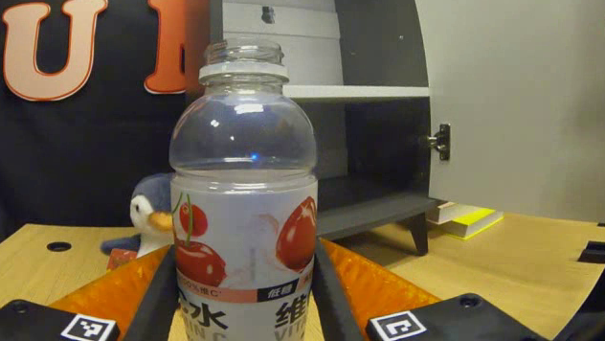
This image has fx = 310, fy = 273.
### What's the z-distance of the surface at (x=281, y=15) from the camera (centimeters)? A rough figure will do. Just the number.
59

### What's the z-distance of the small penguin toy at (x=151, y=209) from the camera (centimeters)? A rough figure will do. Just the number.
33

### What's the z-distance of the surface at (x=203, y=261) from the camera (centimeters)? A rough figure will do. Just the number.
11

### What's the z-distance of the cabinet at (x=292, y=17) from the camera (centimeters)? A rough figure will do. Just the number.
61

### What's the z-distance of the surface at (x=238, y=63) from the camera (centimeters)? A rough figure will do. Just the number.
10

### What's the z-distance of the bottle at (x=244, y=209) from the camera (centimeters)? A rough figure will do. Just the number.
10

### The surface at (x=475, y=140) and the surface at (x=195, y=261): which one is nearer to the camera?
surface at (x=195, y=261)

